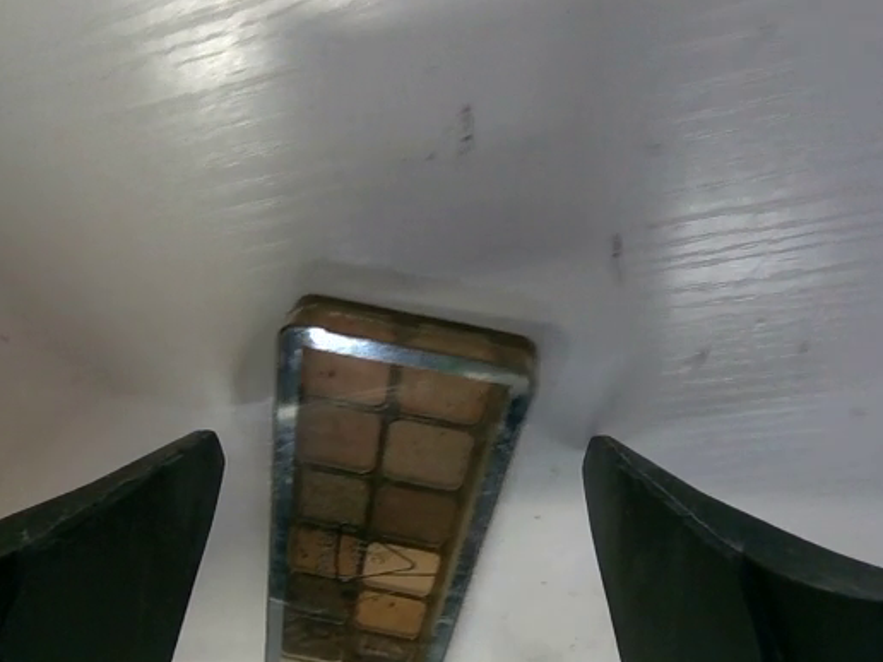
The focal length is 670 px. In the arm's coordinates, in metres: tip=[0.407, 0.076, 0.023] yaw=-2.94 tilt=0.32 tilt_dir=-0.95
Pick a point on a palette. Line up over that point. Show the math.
Palette: at (391, 515)
Spot straight below the gripper: (400, 446)
Offset right in the picture ≈ -0.003 m
Offset up in the picture ≈ -0.024 m
Picture right, in the arm's axes = (cos(yaw), sin(yaw)) = (cos(-2.94), sin(-2.94)) = (-0.980, -0.200)
Picture up, in the arm's axes = (-sin(yaw), cos(yaw)) = (0.200, -0.980)
Move = offset right × picture right + offset up × picture up = -0.003 × (-0.980, -0.200) + (-0.024) × (0.200, -0.980) = (-0.002, 0.024) m
New position = tip + move = (0.407, 0.076) + (-0.002, 0.024) = (0.405, 0.100) m
Length of the move = √((-0.002)² + 0.024²) = 0.024 m
Lined up to begin with (within 0.02 m)? 0.024 ≥ 0.02, so no
